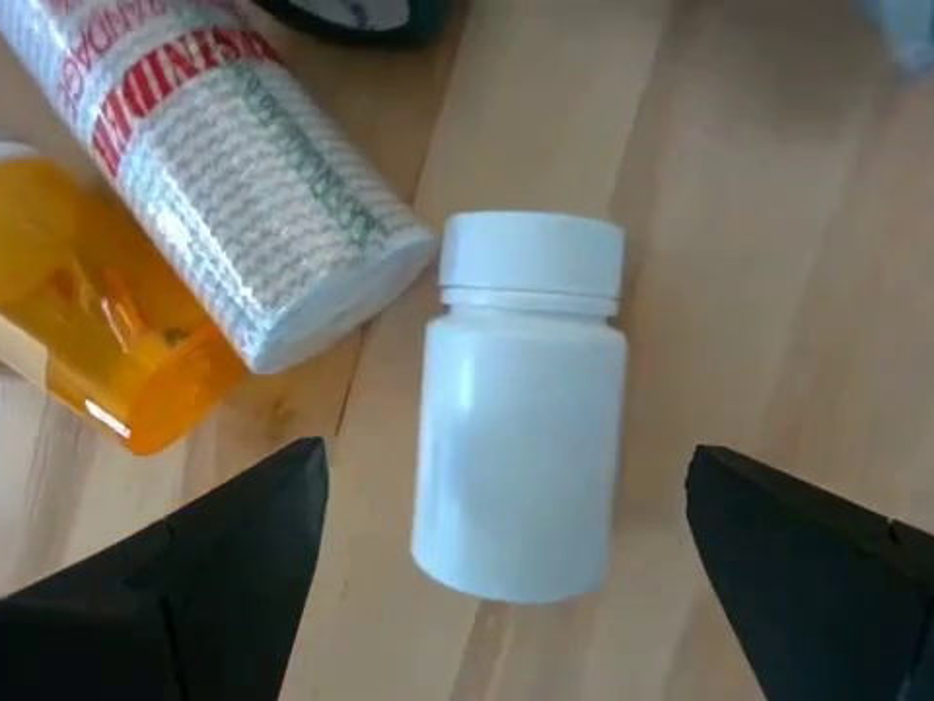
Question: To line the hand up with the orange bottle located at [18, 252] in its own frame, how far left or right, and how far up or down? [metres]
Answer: Left by 0.102 m, then up by 0.031 m.

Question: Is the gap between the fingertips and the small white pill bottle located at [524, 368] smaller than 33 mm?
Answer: Yes.

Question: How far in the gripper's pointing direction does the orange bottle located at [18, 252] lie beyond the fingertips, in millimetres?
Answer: Around 36 mm.

